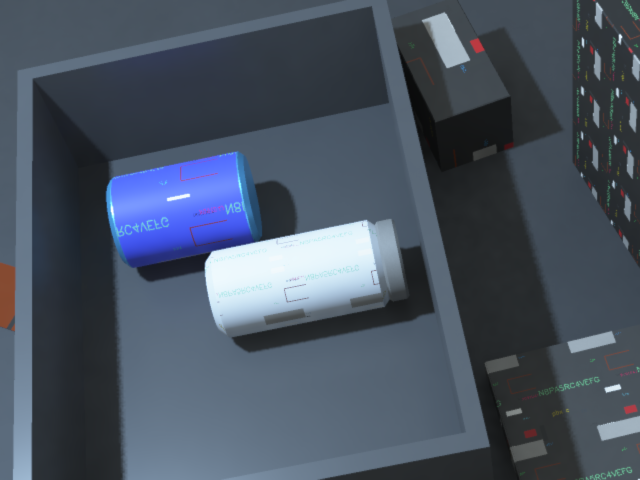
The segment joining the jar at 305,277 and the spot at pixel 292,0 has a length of 35.9 centimeters.
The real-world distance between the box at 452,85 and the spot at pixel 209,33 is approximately 19.7 centimeters.
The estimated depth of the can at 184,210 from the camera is 98.0 centimeters.
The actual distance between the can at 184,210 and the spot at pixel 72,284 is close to 11.3 centimeters.
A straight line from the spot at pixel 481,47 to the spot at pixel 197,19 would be 30.0 centimeters long.
